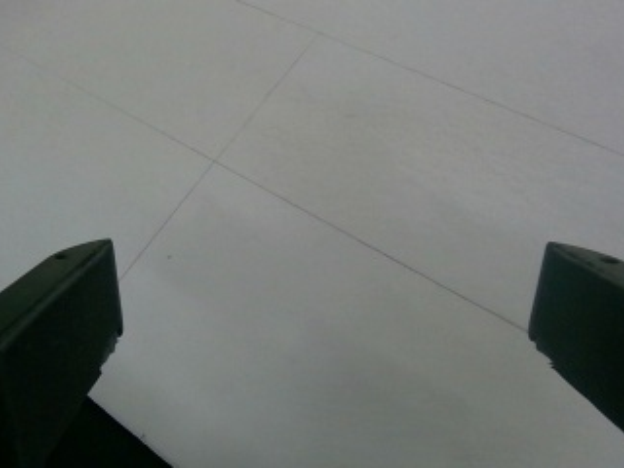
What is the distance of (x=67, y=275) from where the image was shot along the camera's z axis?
2.98 inches

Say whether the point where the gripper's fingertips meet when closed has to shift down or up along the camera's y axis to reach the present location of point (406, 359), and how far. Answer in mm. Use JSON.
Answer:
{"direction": "down", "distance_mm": 41}

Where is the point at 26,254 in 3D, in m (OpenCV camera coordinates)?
(-0.127, 0.009, 0.180)

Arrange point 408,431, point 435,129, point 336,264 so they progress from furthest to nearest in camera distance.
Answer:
point 435,129 > point 336,264 > point 408,431

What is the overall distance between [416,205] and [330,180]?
3.9cm

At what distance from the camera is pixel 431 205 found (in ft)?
0.61

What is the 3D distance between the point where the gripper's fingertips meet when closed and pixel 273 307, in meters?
0.06

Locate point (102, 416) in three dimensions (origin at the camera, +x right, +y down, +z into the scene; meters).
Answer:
(-0.079, 0.069, 0.154)

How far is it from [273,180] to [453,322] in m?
0.10

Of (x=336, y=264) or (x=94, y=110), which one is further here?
(x=94, y=110)

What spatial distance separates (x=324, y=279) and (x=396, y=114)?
89 mm

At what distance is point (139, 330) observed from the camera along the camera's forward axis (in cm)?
16.7

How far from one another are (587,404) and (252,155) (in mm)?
164

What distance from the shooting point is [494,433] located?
15.1 cm

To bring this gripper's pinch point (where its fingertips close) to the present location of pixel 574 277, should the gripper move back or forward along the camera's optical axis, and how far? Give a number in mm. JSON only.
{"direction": "back", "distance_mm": 29}

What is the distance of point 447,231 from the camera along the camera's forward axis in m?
0.18

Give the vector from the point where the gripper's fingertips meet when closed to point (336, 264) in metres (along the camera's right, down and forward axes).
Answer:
(0.008, 0.006, 0.063)

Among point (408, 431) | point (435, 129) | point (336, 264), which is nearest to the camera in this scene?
point (408, 431)

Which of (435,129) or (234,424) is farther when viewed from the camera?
(435,129)

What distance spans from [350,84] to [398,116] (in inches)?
1.17

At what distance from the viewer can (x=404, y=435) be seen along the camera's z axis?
15.1 cm

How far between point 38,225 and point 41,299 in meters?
0.14

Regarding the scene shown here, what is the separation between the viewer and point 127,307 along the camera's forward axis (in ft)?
0.56

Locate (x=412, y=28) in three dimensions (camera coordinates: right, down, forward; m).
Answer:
(0.052, -0.108, 0.225)

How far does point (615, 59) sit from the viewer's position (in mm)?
212

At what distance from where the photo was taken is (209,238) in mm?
181

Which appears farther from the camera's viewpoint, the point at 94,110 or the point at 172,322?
the point at 94,110
